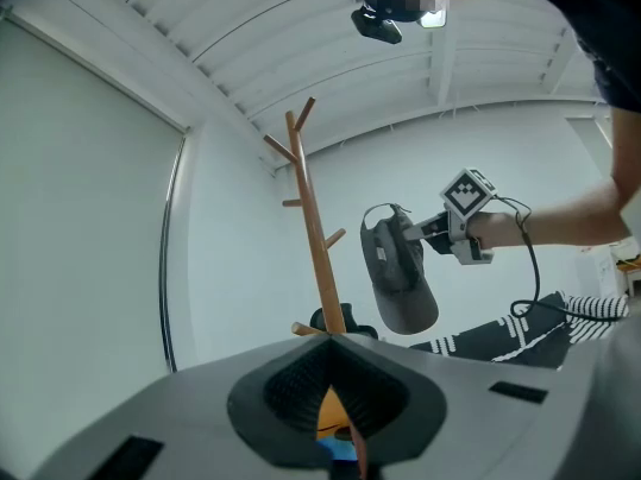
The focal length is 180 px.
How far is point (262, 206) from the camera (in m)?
1.605
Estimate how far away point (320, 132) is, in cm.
179.0
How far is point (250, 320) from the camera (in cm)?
104.3
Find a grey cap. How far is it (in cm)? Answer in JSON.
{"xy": [390, 279], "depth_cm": 39.2}
